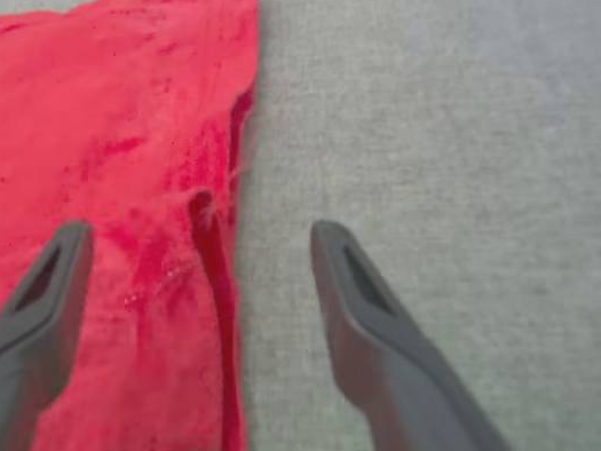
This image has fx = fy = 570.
What is the distance between the camera and the point at (37, 33) in cm?
19.7 cm
What is the distance between the camera and the point at (370, 271) in cm?
9.5 cm
What is the distance between the camera and the point at (204, 85) in cm?
17.2 cm
What is the distance between the camera and the point at (334, 15) in cm?
20.3 cm
What is the distance between the camera and the point at (408, 350) in cm?
8.1 cm
What is the distance between the camera and the point at (402, 247) in cm?
14.2 cm
From where this photo was taken, how far away is the point at (108, 347) in cm?
12.1 cm
Please estimate how far the point at (37, 33) lies from the point at (402, 247). In cm, please.
15.7 cm
